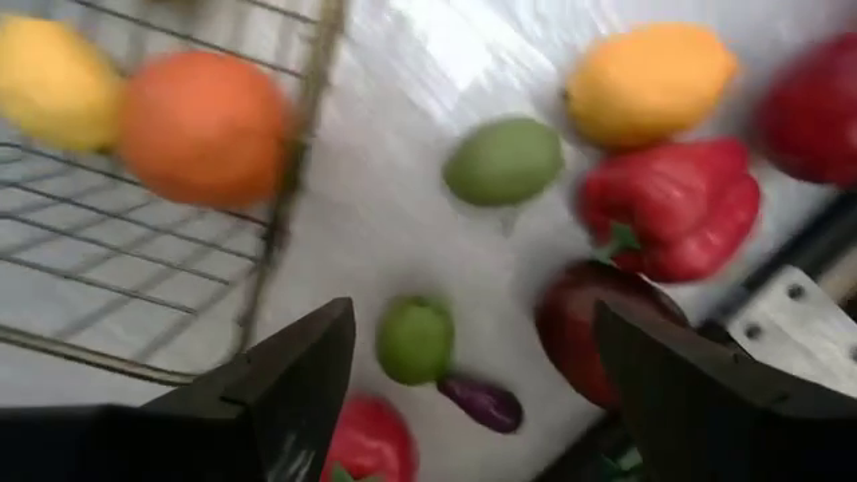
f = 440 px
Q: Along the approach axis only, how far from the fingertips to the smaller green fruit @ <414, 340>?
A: 95 mm.
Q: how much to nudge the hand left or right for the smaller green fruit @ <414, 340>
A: Left by 21 mm.
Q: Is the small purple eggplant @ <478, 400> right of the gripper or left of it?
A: Right.
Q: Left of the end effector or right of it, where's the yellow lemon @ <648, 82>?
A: Right.
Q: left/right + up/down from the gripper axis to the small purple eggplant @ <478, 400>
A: Right by 14 mm; down by 114 mm.
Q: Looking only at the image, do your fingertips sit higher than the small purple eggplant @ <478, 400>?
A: Yes.
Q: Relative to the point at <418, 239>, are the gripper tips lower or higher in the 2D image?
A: Lower.
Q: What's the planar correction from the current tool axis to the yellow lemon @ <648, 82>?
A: Right by 84 mm; up by 56 mm.
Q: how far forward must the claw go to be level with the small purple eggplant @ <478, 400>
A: 106 mm.
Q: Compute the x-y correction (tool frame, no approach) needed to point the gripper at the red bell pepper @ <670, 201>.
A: Right by 92 mm; up by 7 mm.
